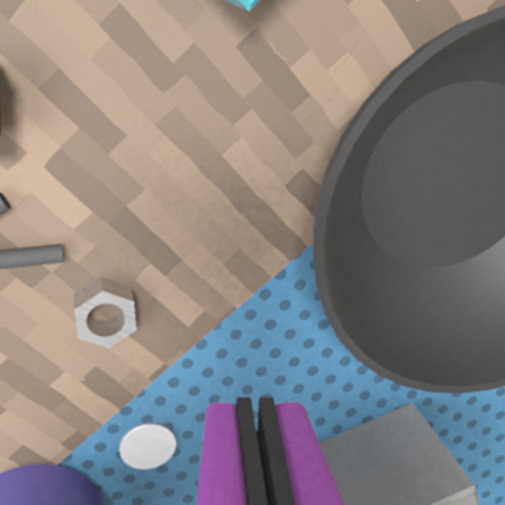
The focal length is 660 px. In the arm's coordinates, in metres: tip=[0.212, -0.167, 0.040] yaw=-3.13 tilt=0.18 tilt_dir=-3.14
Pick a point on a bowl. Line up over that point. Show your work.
Bowl: at (503, 194)
Where the gripper would land: (139, 152)
Gap right in the picture: about 0.128 m
Gap up in the picture: about -0.021 m
Picture right, in the arm's axes = (cos(yaw), sin(yaw)) = (cos(-3.13), sin(-3.13)) = (-1.000, -0.012)
Picture up, in the arm's axes = (-sin(yaw), cos(yaw)) = (0.012, -1.000)
Move = gap right * picture right + gap up * picture up = 0.128 * (-1.000, -0.012) + (-0.021) * (0.012, -1.000) = (-0.128, 0.019) m
Goal = tip + move = (0.212, -0.167) + (-0.128, 0.019) = (0.084, -0.148) m
Length of the move = sqrt((-0.128)^2 + 0.019^2) = 0.129 m
Lined up to begin with (within 0.02 m)? 0.129 >= 0.02, so no
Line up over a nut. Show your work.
Nut: at (110, 326)
Where the gripper would land: (139, 152)
Gap right in the picture: about -0.013 m
Gap up in the picture: about -0.060 m
Picture right, in the arm's axes = (cos(yaw), sin(yaw)) = (cos(-3.13), sin(-3.13)) = (-1.000, -0.012)
Picture up, in the arm's axes = (-sin(yaw), cos(yaw)) = (0.012, -1.000)
Move = gap right * picture right + gap up * picture up = -0.013 * (-1.000, -0.012) + (-0.060) * (0.012, -1.000) = (0.012, 0.060) m
Goal = tip + move = (0.212, -0.167) + (0.012, 0.060) = (0.224, -0.107) m
Length of the move = sqrt(0.012^2 + 0.060^2) = 0.061 m
Lined up to begin with (within 0.02 m)? 0.061 >= 0.02, so no
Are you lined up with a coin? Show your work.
Coin: at (147, 445)
Where the gripper would land: (139, 152)
Gap right in the picture: about 0.000 m
Gap up in the picture: about -0.118 m
Picture right, in the arm's axes = (cos(yaw), sin(yaw)) = (cos(-3.13), sin(-3.13)) = (-1.000, -0.012)
Picture up, in the arm's axes = (-sin(yaw), cos(yaw)) = (0.012, -1.000)
Move = gap right * picture right + gap up * picture up = 0.000 * (-1.000, -0.012) + (-0.118) * (0.012, -1.000) = (-0.001, 0.118) m
Goal = tip + move = (0.212, -0.167) + (-0.001, 0.118) = (0.211, -0.049) m
Length of the move = sqrt((-0.001)^2 + 0.118^2) = 0.118 m
Lined up (within 0.02 m)? 0.118 >= 0.02, so no
